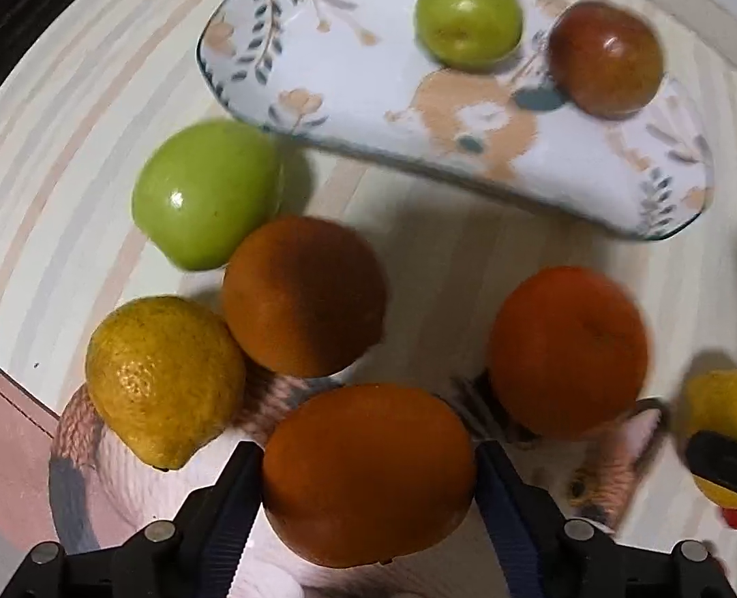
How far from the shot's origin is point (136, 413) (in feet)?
0.352

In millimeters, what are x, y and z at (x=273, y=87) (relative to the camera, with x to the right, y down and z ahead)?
(-45, -104, 182)

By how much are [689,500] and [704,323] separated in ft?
0.316

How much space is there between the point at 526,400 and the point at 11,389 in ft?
0.781

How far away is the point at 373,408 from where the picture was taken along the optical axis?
0.098 m

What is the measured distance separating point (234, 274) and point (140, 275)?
78mm

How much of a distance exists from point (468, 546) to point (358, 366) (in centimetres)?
8.9

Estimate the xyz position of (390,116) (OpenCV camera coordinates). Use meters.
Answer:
(0.010, -0.085, 0.181)

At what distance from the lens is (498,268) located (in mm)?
175

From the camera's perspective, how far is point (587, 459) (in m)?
0.157

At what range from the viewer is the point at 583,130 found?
187 millimetres

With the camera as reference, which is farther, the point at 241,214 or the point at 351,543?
the point at 241,214

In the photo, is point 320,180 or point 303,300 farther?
point 320,180

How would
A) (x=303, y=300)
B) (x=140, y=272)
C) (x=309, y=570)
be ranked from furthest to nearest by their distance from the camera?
(x=140, y=272)
(x=309, y=570)
(x=303, y=300)

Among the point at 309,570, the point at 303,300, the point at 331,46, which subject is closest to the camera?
the point at 303,300

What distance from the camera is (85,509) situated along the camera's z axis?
143 mm

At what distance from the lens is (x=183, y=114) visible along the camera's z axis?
189mm

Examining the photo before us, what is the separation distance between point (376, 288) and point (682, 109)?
0.220 meters

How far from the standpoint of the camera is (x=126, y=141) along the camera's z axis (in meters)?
0.185

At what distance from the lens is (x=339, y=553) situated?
0.295ft

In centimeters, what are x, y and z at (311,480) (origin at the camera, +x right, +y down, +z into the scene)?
(-1.3, 4.2, 9.0)

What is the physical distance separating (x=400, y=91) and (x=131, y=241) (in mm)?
145

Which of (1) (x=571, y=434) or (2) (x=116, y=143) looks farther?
(2) (x=116, y=143)
